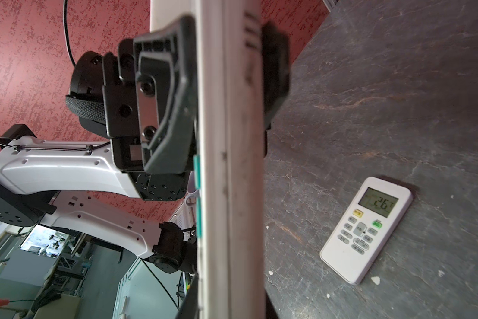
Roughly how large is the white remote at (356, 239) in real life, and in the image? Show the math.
Actual span ≈ 13.0 cm
Endpoints: (336, 272), (393, 183)
Span in the image = √((393 − 336)² + (272 − 183)²) = 106 px
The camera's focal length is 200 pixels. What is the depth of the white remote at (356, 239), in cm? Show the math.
Depth = focal length × actual span / span in the image = 200 × 13.0 / 106 = 24.5 cm
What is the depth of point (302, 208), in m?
0.368
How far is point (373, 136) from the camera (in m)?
0.327
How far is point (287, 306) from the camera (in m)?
0.311
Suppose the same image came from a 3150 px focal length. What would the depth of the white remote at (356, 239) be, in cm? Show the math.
Depth = focal length × actual span / span in the image = 3150 × 13.0 / 106 = 386.3 cm
